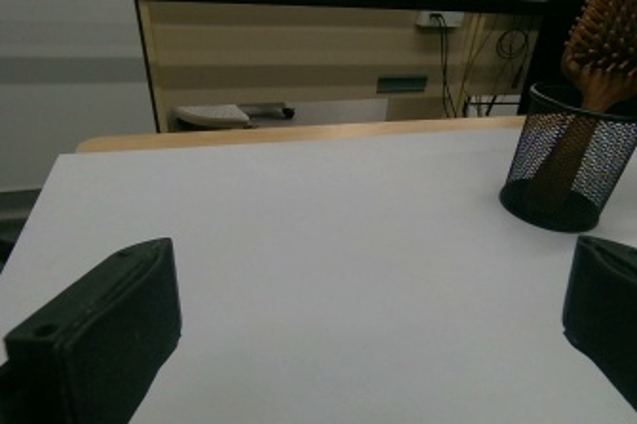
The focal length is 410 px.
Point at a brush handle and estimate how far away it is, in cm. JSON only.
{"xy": [554, 175], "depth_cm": 31.9}
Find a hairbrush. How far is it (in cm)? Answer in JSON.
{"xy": [630, 42], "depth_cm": 31.1}
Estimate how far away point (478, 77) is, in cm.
167.3
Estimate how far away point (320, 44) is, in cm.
142.4
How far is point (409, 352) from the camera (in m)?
0.22
